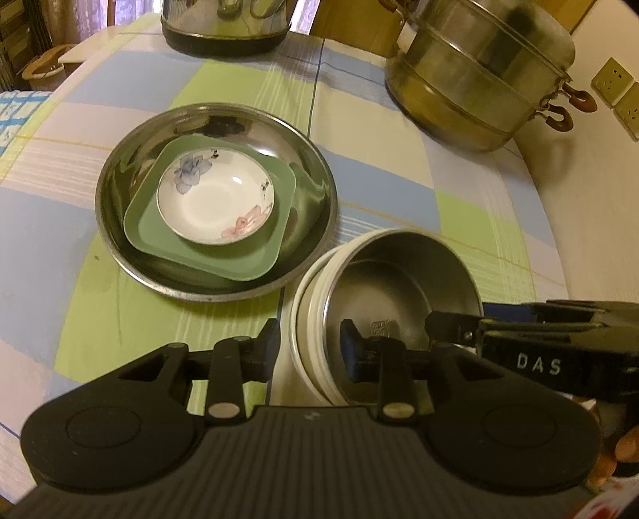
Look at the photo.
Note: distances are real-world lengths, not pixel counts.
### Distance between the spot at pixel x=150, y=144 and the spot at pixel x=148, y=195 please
The spot at pixel x=150, y=144 and the spot at pixel x=148, y=195 sit about 52 mm from each other.

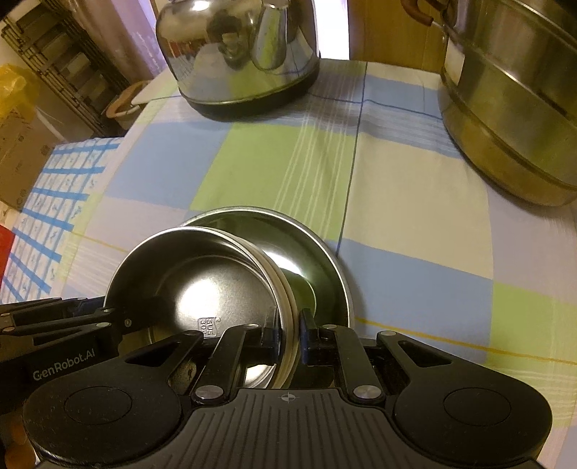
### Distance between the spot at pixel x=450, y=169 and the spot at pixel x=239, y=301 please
The spot at pixel x=450, y=169 and the spot at pixel x=239, y=301 sit about 277 mm from each other.

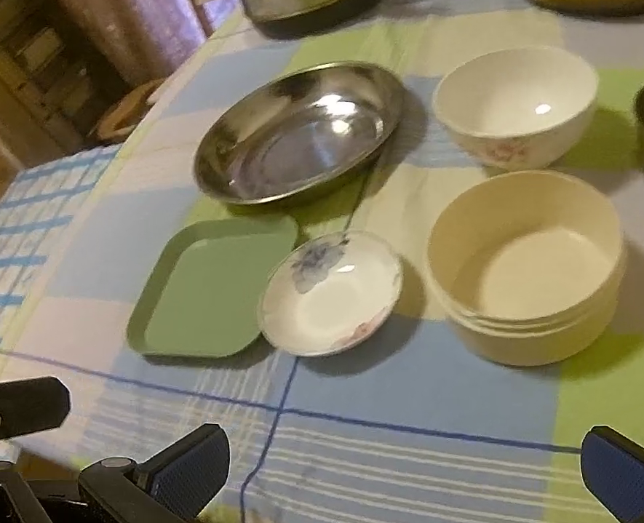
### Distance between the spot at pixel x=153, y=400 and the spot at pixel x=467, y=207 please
The spot at pixel x=153, y=400 and the spot at pixel x=467, y=207 sit about 264 mm from each other.

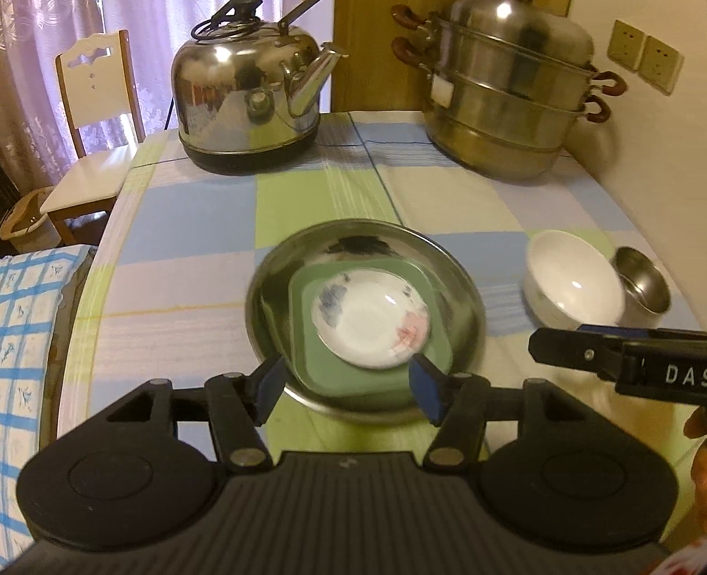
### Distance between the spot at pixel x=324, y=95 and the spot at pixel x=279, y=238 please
The spot at pixel x=324, y=95 and the spot at pixel x=279, y=238 sit about 374 mm from each other.

